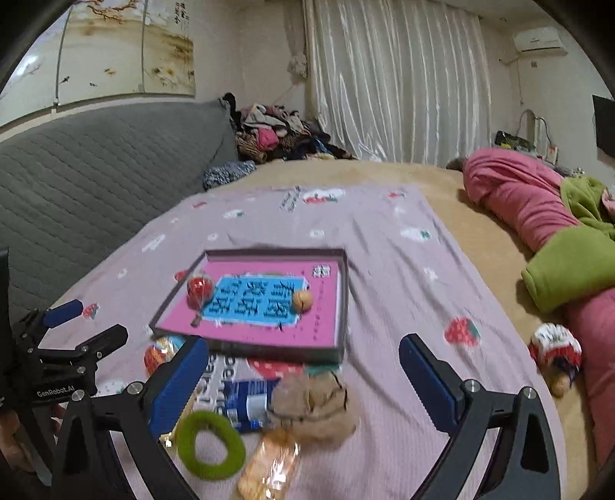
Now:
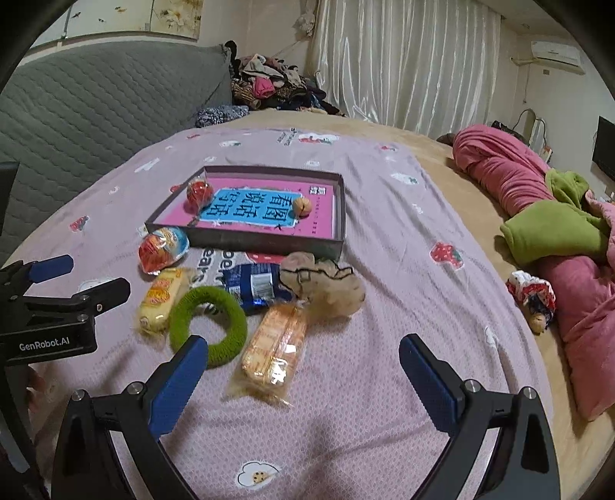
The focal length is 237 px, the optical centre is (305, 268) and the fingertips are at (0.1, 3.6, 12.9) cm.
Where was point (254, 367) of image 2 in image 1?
[248, 492]
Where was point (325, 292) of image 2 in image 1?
[316, 420]
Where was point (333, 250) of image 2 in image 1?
[333, 355]
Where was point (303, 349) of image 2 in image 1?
[298, 469]
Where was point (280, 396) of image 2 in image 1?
out of view
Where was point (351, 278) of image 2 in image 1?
[344, 402]
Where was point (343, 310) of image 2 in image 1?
[334, 438]
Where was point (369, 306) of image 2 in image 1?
[369, 419]
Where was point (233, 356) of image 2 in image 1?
[234, 472]
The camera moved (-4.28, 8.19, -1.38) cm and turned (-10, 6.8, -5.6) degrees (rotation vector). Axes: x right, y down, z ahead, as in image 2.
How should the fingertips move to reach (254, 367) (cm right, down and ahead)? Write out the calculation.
Match in image 1: (248, 492)
Lens distortion: too large to triangulate
Estimated depth ≈ 16.2 cm
Right of the camera ≈ -3.8 cm
Down from the camera ≈ 7.3 cm
From the fingertips = (right, down, depth) - fingertips = (-3.8, 7.3, 16.2) - (0.1, 3.6, 12.9) = (-3.9, 3.7, 3.3) cm
Between the fingers? no
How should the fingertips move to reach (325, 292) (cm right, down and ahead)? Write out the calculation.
Match in image 1: (316, 420)
Lens distortion: too large to triangulate
Estimated depth ≈ 19.0 cm
Right of the camera = (x - centre x) × depth / focal length = (325 - 305) × 19.0 / 237 = 1.6 cm
Down from the camera = (y - centre y) × depth / focal length = (292 - 268) × 19.0 / 237 = 1.9 cm
From the fingertips = (right, down, depth) - fingertips = (1.6, 1.9, 19.0) - (0.1, 3.6, 12.9) = (1.5, -1.7, 6.1) cm
Between the fingers? no
